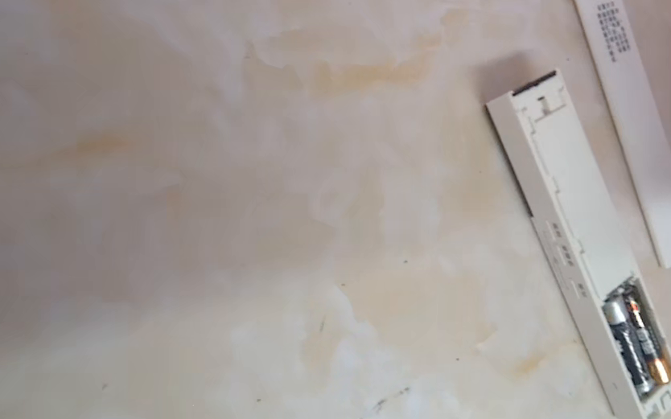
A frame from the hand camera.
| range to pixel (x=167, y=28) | 201 mm |
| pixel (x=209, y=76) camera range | 203 mm |
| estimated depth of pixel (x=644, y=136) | 249 mm |
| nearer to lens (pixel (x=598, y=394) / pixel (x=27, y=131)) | Pixel (x=27, y=131) |
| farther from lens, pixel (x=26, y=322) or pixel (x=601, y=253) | Pixel (x=601, y=253) |
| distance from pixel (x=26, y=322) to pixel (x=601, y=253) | 206 mm |
